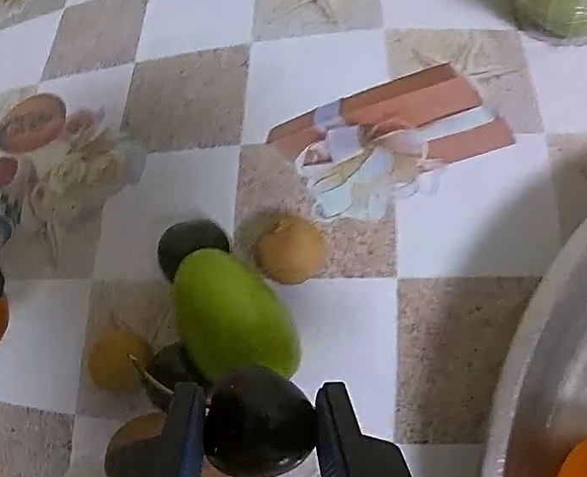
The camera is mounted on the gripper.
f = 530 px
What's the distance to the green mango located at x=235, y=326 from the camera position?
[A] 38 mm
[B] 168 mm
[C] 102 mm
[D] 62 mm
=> [B]
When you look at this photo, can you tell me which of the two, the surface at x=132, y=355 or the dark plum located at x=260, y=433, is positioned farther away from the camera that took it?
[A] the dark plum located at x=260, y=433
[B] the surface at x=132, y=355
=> [B]
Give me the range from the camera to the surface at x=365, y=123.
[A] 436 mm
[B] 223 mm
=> [B]
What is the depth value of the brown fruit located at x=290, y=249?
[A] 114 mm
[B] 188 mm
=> [B]
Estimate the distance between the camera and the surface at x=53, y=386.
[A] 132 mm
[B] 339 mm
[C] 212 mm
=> [C]
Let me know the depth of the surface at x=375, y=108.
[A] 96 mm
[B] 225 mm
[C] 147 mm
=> [B]
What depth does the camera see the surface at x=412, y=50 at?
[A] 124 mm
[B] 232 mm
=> [B]
